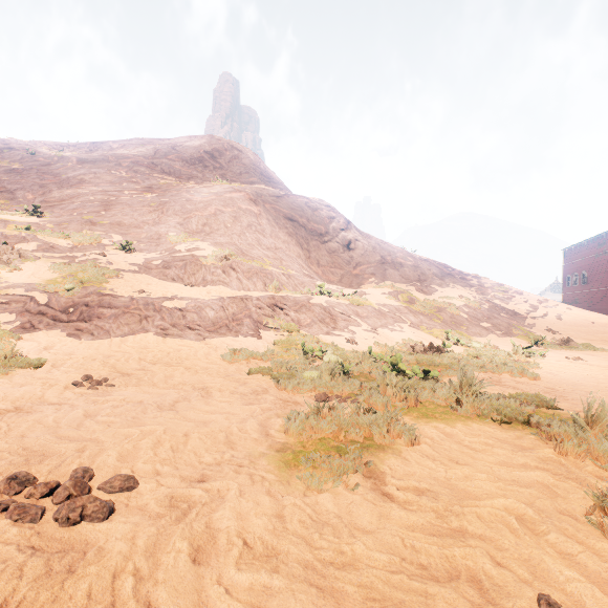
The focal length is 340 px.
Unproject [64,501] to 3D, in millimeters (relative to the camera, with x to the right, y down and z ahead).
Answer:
(-1510, 1244, 2129)

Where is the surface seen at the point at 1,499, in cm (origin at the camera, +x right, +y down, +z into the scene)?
(-190, 123, 212)

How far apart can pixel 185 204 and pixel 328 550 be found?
19.3 meters

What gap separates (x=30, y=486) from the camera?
90.5 inches

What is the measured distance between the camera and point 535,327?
19043 millimetres

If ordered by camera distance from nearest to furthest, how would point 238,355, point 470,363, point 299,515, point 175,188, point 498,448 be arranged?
1. point 299,515
2. point 498,448
3. point 238,355
4. point 470,363
5. point 175,188

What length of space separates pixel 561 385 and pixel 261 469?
6.78m

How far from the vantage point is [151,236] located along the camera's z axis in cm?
1569

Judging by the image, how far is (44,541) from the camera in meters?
1.81

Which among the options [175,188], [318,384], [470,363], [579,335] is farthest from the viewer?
[175,188]

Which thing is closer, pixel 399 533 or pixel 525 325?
pixel 399 533

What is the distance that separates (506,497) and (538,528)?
0.35m

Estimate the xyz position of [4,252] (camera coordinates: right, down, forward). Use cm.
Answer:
(-929, -162, 1043)

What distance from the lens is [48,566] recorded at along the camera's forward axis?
1.64 metres

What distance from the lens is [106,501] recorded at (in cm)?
209

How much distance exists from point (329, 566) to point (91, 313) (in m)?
8.63

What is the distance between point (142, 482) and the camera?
2366 millimetres

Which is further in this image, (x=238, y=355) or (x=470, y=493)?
(x=238, y=355)

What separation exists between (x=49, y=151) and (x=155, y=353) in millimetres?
33657

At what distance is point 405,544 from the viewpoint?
6.16ft

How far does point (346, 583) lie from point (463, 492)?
1.33 m

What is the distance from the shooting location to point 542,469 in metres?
2.94

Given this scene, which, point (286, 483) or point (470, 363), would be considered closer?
point (286, 483)
